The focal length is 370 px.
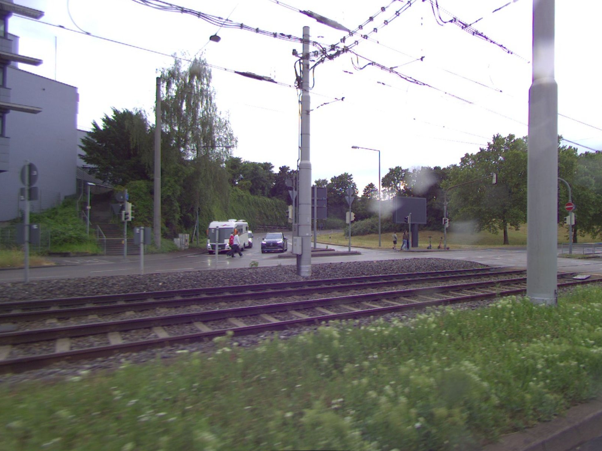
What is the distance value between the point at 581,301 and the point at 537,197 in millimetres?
1868

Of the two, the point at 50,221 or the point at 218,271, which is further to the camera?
the point at 50,221

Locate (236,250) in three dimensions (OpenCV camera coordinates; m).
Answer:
(-4.54, 1.71, 26.32)

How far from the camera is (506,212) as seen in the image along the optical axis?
50051 millimetres

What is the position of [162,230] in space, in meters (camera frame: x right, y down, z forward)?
(-12.21, 0.43, 33.21)

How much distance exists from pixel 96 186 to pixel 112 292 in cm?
4291

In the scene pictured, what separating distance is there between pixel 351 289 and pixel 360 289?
1.15 metres

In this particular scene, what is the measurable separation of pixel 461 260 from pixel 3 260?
21.9 m

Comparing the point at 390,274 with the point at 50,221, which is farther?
the point at 50,221

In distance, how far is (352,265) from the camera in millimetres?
14201

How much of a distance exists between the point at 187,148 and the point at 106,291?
2854cm

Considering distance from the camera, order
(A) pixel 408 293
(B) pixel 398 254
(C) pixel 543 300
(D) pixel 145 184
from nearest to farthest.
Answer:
(C) pixel 543 300 < (A) pixel 408 293 < (B) pixel 398 254 < (D) pixel 145 184

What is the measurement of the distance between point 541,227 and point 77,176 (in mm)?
47795

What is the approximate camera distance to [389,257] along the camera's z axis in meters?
17.1

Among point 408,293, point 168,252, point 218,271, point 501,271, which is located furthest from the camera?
point 168,252

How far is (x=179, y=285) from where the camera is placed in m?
9.86

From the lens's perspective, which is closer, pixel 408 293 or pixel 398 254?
pixel 408 293

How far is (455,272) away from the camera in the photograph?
533 inches

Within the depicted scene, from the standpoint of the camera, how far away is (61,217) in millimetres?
30554

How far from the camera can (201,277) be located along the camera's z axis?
36.3ft

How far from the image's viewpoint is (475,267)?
16.3 meters

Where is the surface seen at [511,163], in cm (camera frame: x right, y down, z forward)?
(2898, -823, 5005)

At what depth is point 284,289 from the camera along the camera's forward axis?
32.2ft
